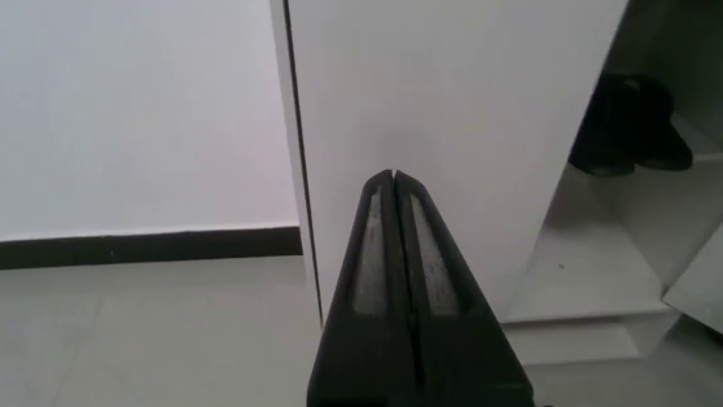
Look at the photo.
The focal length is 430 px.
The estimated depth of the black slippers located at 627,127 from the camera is 44 centimeters.
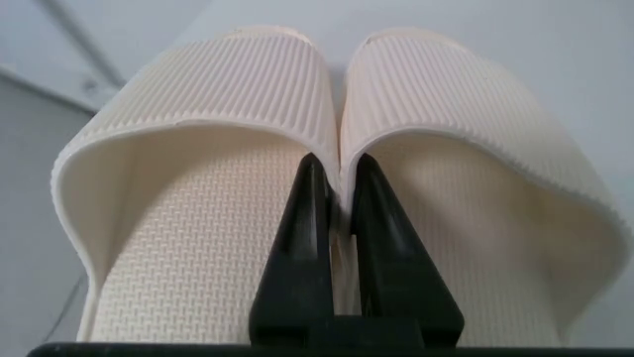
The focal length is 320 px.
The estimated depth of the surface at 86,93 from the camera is 78 centimeters.
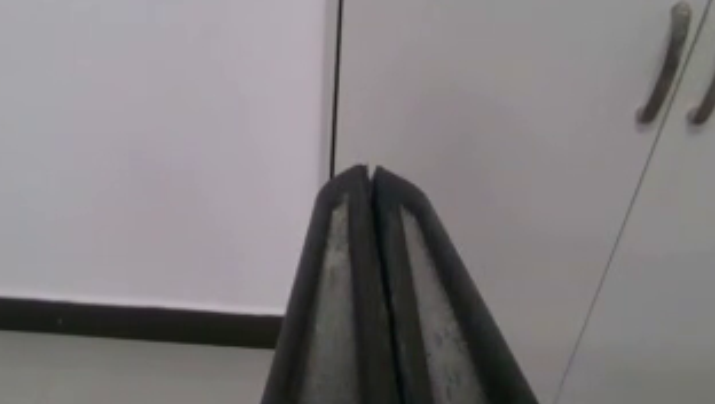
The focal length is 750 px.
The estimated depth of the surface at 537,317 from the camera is 63 centimeters.
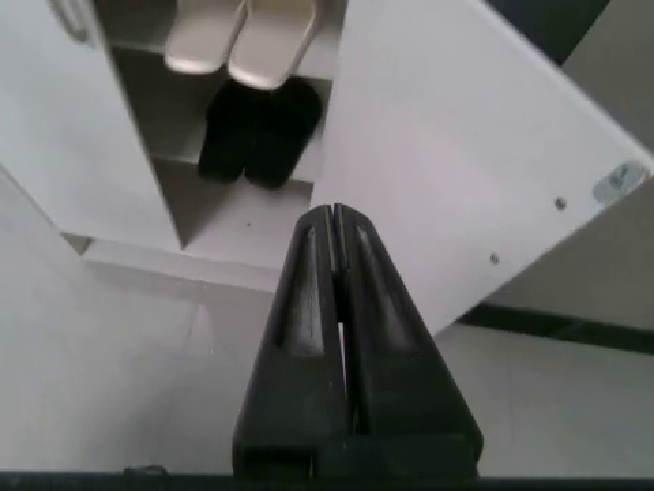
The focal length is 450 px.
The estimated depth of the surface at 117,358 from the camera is 83 centimeters.
